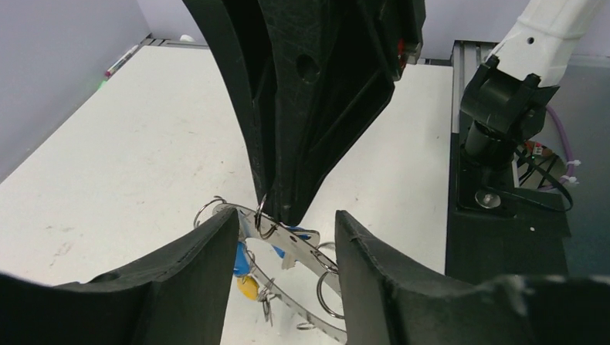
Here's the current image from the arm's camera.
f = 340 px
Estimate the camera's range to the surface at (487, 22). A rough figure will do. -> approximately 25 inches
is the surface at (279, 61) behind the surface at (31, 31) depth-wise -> nope
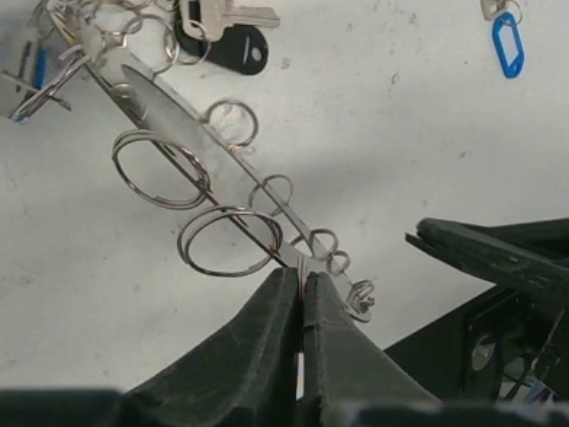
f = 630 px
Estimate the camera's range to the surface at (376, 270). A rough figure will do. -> approximately 15 inches
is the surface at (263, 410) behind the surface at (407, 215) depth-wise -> nope
